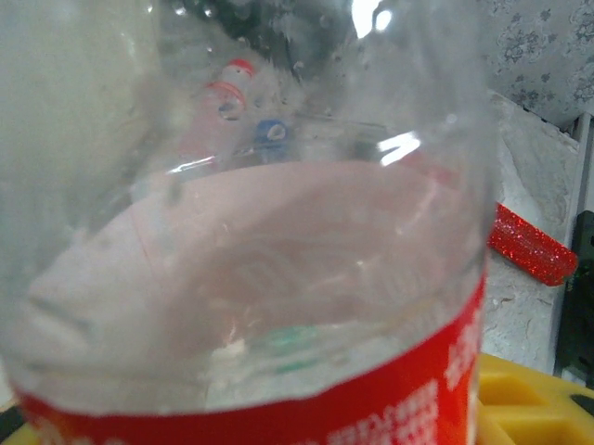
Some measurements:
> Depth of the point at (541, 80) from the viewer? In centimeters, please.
About 53.8 cm
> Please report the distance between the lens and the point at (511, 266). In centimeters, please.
About 35.2 cm
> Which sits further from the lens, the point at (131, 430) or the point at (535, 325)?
The point at (535, 325)
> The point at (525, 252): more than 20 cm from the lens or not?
Yes
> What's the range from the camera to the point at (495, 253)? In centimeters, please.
About 35.5 cm
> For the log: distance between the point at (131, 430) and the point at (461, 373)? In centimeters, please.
About 5.9 cm
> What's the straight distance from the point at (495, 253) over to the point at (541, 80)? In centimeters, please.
About 34.8 cm
